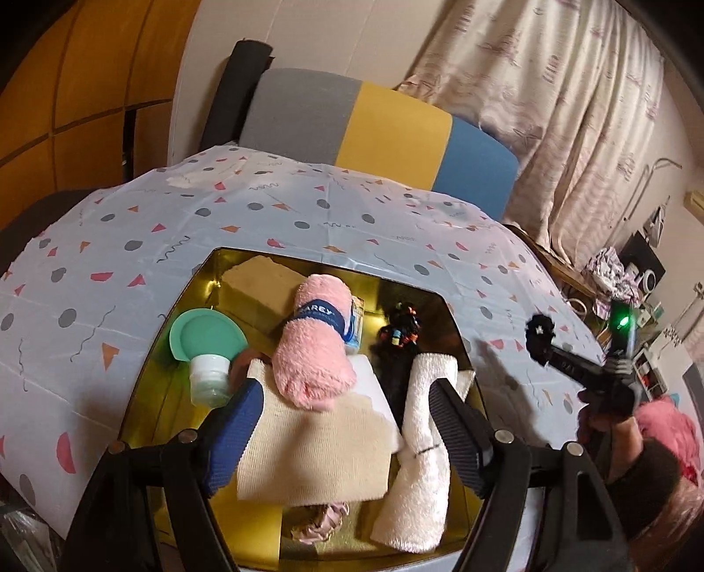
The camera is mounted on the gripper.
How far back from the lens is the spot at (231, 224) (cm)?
Its depth is about 39.0 centimetres.

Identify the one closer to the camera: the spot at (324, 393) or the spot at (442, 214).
The spot at (324, 393) is closer.

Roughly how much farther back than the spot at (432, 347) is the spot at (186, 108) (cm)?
I'd say 56.3 centimetres.

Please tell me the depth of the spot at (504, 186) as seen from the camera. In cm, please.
Estimated at 93.5 centimetres.

